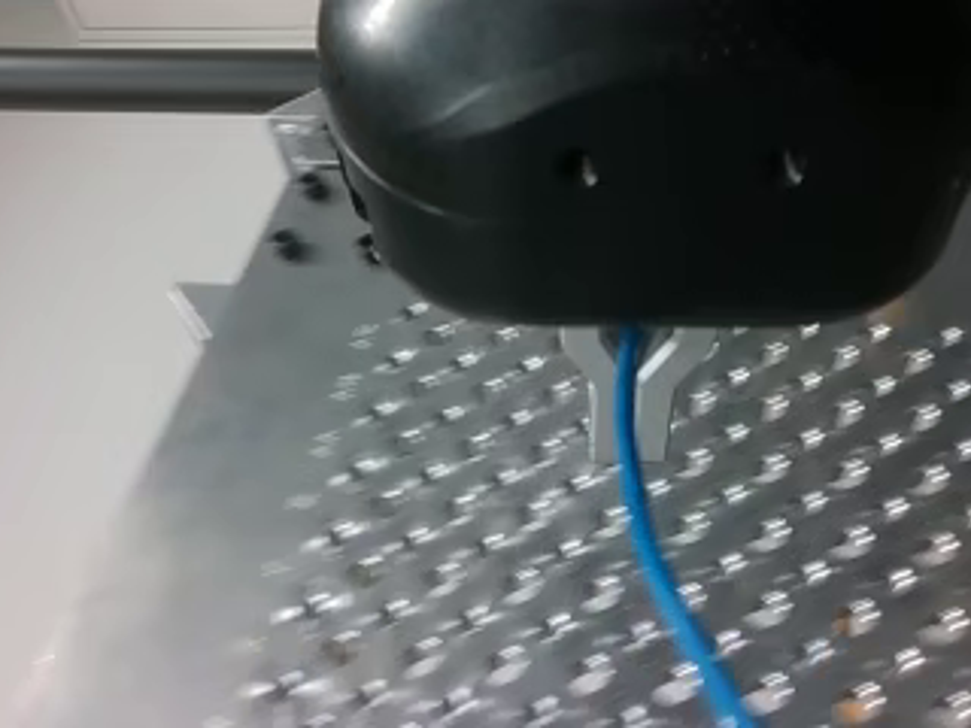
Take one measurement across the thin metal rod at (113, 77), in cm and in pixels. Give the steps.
Real span ≈ 2.7 cm
Edges: (113, 53), (113, 110)
Span in pixels = 110 - 53 = 57 px
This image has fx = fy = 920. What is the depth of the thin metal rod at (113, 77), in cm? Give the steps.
Depth = focal length · real span / span in pixels = 920 · 2.7 / 57 = 43.6 cm
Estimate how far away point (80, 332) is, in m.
1.283
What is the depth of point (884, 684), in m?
0.207
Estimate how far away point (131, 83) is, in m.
0.446
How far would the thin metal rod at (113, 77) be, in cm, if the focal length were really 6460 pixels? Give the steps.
Depth = focal length · real span / span in pixels = 6460 · 2.7 / 57 = 306.0 cm
